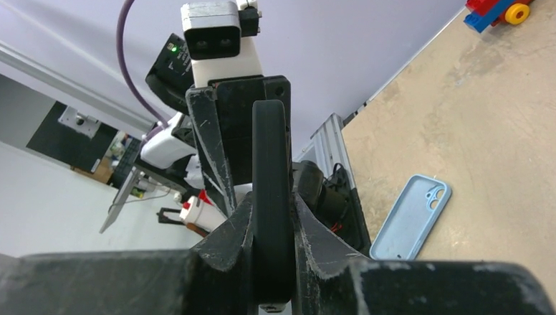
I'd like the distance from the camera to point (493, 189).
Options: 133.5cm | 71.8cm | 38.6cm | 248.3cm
38.6cm

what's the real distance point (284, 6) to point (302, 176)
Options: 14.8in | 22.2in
14.8in

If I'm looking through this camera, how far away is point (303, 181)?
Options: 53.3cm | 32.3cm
53.3cm

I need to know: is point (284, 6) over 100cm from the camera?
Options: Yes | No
No

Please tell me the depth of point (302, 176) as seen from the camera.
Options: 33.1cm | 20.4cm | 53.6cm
53.6cm

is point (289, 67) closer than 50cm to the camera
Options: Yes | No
No

